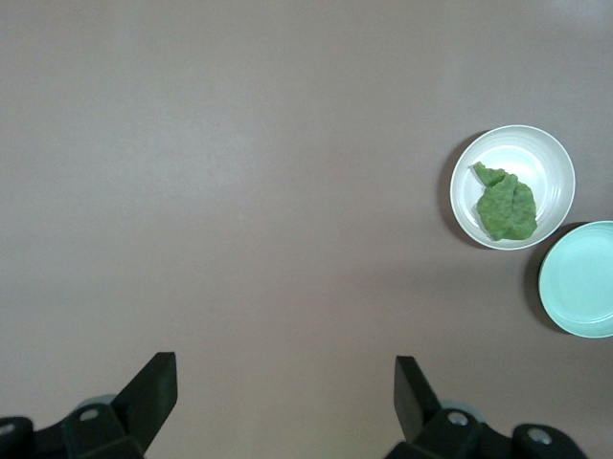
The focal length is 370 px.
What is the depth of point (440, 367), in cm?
65.0
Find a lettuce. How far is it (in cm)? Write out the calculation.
Location: (507, 203)
Opposite edges: (503, 169), (508, 239)
Size in the image = √((508 − 503)² + (239 − 169)²) = 70 px
Actual size ≈ 11.3 cm
Distance = focal length × actual size ÷ size in the image = 370 × 11.3 ÷ 70 = 59.7 cm
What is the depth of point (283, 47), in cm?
58.1
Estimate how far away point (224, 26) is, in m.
0.58
